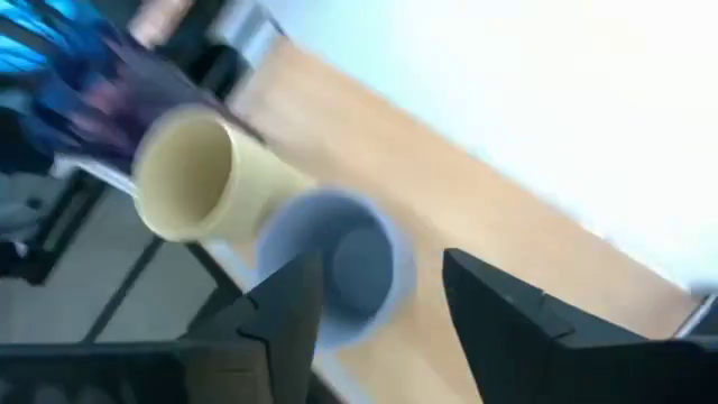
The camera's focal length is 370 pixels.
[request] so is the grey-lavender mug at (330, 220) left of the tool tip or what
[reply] yes
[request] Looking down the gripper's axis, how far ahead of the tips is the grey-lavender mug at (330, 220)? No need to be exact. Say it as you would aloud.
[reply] fourteen centimetres
